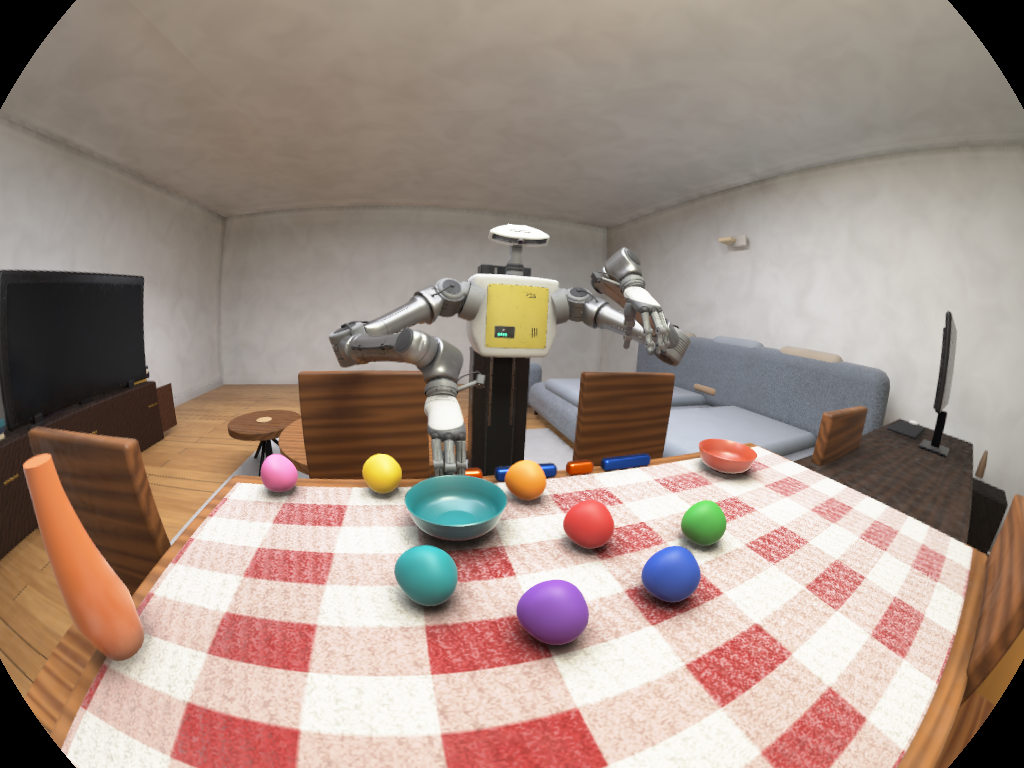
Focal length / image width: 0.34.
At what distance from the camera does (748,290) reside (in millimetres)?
2854

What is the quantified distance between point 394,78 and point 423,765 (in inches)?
111.28

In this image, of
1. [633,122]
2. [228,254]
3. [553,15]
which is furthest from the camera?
[228,254]

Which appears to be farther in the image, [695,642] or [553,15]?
[553,15]

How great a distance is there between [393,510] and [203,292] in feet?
17.967

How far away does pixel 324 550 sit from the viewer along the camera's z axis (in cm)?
39.3

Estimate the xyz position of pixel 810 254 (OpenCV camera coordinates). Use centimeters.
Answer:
(256.5, -111.3, 209.0)

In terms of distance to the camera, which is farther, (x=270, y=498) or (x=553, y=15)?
(x=553, y=15)

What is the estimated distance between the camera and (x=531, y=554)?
0.438m

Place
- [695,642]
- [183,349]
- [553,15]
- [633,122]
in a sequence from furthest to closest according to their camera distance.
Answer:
[183,349]
[633,122]
[553,15]
[695,642]

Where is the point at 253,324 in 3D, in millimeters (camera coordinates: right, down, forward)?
(-3958, -911, 4297)

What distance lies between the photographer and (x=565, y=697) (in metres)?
0.219

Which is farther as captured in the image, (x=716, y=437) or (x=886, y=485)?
(x=716, y=437)

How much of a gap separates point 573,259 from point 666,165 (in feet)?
9.030

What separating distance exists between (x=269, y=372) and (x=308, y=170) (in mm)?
3092

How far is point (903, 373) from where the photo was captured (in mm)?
1349

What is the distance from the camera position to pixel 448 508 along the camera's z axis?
53.0 cm

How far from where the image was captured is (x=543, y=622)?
0.272 meters

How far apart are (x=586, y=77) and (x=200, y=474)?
3723 mm

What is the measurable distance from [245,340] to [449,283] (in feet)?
16.678

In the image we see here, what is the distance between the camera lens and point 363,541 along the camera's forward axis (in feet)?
1.409

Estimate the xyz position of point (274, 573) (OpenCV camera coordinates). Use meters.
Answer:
(-0.299, 0.238, 0.324)

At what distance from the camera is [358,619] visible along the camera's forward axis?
0.290 metres
